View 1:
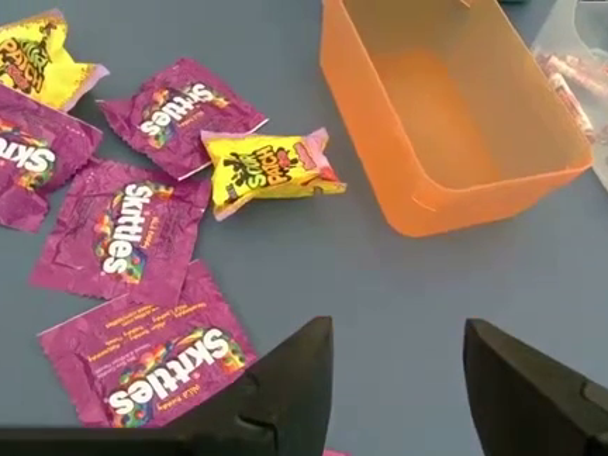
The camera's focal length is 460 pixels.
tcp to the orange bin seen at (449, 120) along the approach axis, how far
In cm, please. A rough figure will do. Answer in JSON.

{"value_cm": 27}

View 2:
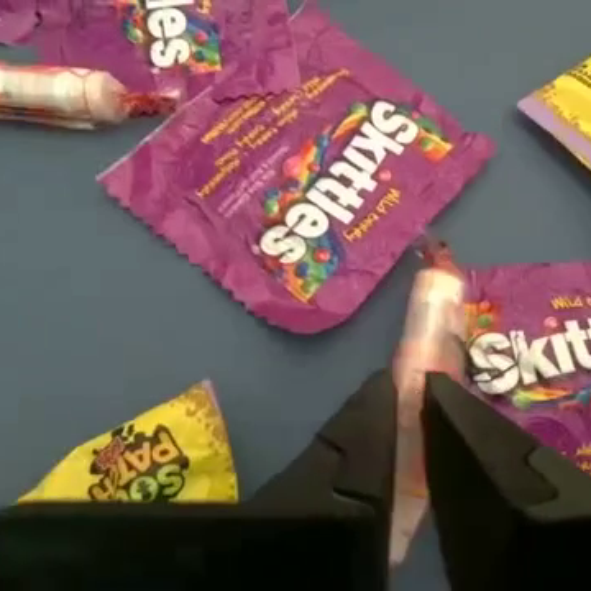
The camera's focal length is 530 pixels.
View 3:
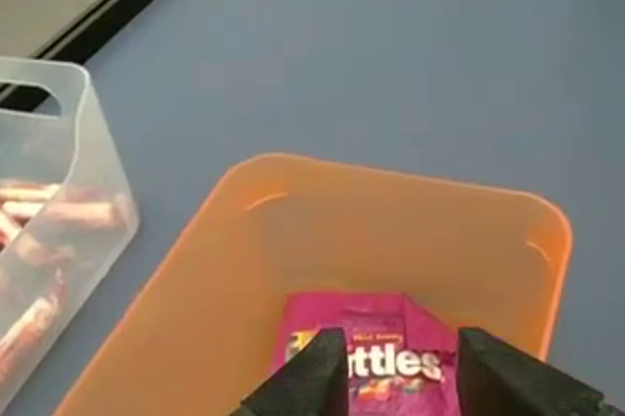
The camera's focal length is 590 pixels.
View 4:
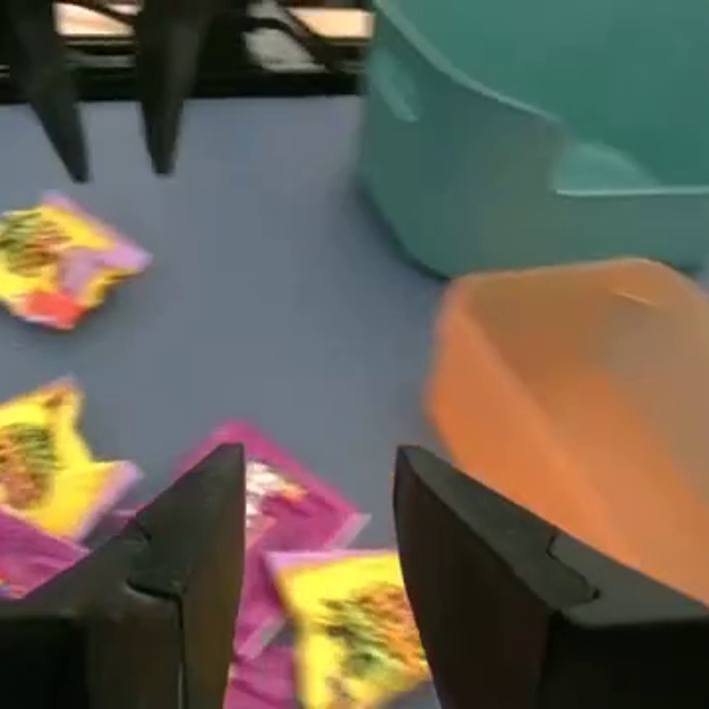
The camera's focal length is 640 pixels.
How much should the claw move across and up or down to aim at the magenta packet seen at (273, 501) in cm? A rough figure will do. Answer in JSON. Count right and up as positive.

{"right_cm": -1, "up_cm": -9}

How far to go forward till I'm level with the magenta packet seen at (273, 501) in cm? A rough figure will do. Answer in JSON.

{"value_cm": 13}

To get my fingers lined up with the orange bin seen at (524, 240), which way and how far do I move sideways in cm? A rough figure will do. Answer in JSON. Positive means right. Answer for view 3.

{"right_cm": 5}

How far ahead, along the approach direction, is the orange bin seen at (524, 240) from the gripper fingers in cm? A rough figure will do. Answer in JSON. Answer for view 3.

{"value_cm": 10}

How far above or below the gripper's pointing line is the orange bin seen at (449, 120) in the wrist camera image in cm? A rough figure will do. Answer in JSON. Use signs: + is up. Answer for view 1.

{"up_cm": 3}

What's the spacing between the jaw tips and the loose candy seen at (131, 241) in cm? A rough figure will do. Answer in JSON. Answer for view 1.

{"value_cm": 19}

